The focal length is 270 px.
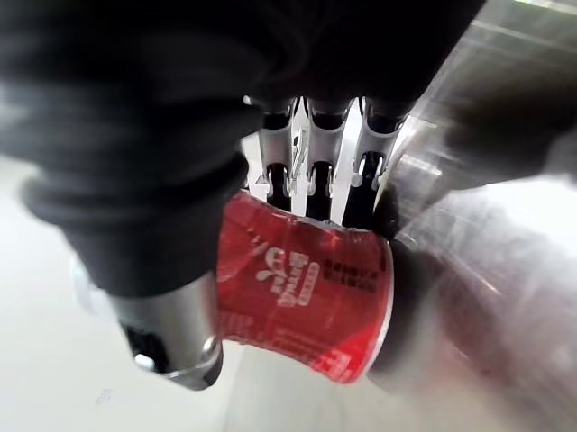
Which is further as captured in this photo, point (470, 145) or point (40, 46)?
point (470, 145)

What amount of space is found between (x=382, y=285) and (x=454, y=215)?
2.89 inches

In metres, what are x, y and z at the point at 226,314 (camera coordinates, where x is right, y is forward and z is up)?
(-0.019, 0.095, -0.032)

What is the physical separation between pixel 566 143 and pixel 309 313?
13.4cm

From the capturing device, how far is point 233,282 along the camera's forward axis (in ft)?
0.314

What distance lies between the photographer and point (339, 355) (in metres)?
0.098

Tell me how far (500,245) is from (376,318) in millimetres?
79

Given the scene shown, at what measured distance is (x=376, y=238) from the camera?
4.64 inches

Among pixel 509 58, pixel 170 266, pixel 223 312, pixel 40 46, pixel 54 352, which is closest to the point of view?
pixel 40 46

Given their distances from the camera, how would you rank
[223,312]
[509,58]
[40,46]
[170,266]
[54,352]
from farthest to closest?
1. [54,352]
2. [509,58]
3. [223,312]
4. [170,266]
5. [40,46]

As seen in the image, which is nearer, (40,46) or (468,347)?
(40,46)

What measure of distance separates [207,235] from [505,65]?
6.62 inches

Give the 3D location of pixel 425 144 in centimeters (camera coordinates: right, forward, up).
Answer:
(8.7, 16.3, 4.8)

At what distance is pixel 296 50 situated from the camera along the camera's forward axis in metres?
0.061

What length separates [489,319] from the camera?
0.428 feet

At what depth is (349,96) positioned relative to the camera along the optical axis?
0.081 meters

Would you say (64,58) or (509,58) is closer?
(64,58)

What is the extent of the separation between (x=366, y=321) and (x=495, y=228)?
0.087m

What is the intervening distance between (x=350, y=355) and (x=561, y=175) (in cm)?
12.0

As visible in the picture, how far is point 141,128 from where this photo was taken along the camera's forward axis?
0.152 feet

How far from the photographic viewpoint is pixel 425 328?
0.150m

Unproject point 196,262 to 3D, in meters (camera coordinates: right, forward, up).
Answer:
(-0.021, 0.069, -0.010)

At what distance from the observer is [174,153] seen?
0.052 metres
